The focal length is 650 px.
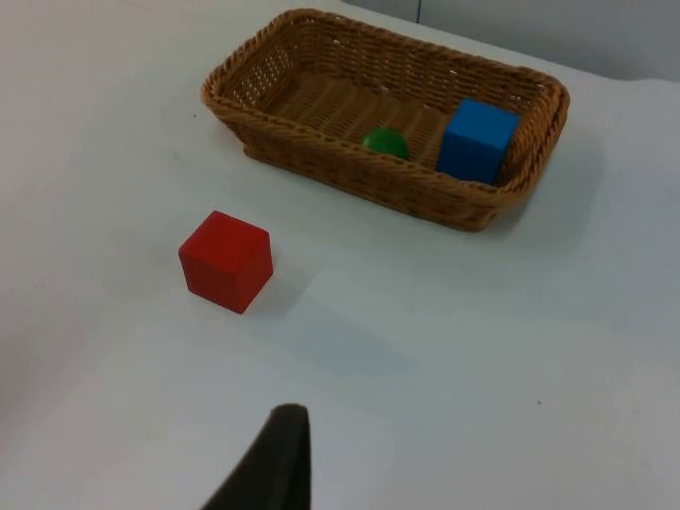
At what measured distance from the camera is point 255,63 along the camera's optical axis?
0.61 meters

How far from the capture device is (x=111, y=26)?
0.75 meters

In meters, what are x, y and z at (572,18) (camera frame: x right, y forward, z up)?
(0.252, 0.708, 0.276)

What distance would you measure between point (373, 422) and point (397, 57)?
37.1 centimetres

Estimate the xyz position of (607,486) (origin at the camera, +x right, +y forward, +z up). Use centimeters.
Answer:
(16.5, 40.2, -13.1)

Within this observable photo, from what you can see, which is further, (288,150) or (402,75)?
(402,75)

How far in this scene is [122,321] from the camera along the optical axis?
47.8cm

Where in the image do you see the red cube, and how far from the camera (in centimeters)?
[225, 260], 45.2 centimeters

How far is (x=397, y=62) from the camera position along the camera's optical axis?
2.074ft

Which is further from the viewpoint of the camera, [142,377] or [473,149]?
[473,149]

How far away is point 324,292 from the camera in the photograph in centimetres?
49.8

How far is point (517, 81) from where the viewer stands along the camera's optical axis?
59.6 cm

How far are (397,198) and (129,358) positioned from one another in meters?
0.25

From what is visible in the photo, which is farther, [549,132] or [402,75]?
[402,75]

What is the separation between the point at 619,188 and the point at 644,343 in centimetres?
17.1

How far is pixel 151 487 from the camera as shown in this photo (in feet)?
1.30

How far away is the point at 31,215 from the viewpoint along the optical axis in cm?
54.8

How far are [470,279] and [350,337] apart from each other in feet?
0.36

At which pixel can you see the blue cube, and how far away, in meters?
(477, 138), 0.517 meters

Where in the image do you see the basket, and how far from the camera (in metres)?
(352,170), 0.538 metres
